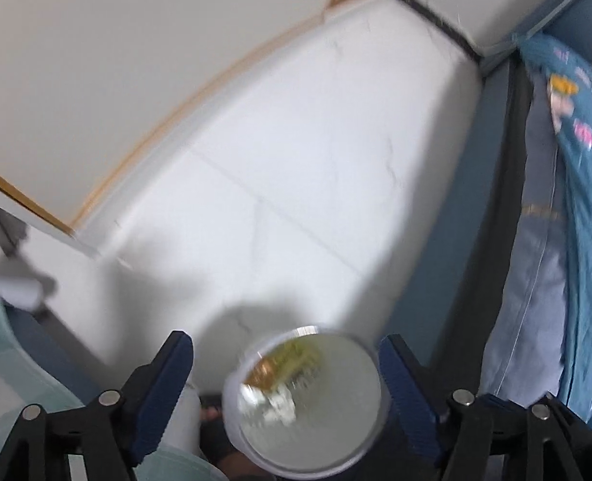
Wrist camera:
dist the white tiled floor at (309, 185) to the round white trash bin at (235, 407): 19 in
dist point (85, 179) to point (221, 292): 13 in
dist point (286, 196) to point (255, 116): 9 in
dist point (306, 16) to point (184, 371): 31 in
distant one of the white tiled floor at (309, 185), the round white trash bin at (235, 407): the white tiled floor
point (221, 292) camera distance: 22 in
